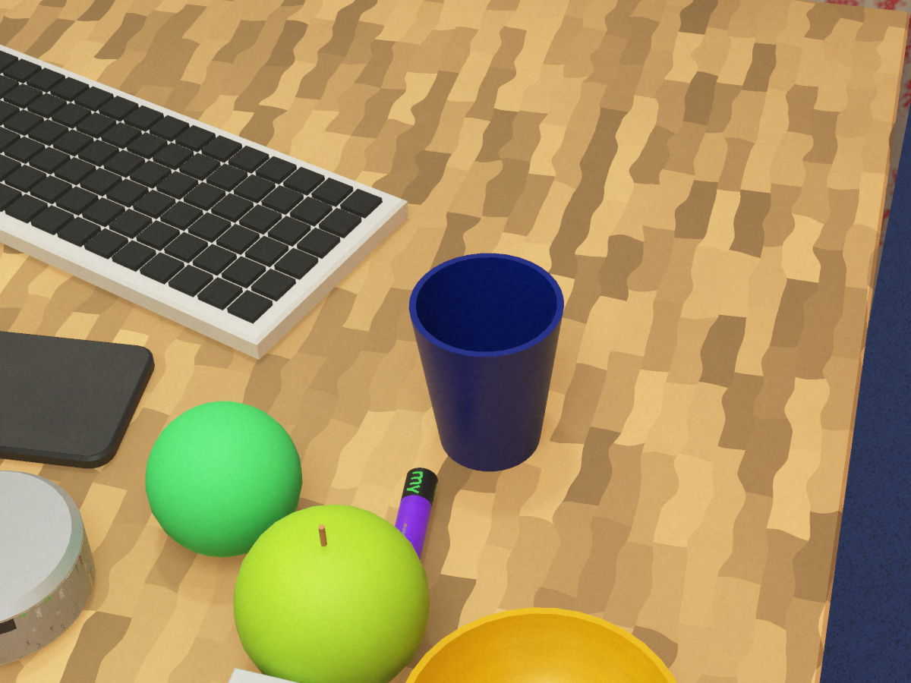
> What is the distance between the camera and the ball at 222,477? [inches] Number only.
26.3
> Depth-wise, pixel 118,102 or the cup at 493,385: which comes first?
cup at 493,385
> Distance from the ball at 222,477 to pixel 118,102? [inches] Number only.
13.6
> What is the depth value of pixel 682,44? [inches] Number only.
39.0
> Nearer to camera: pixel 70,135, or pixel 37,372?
pixel 37,372
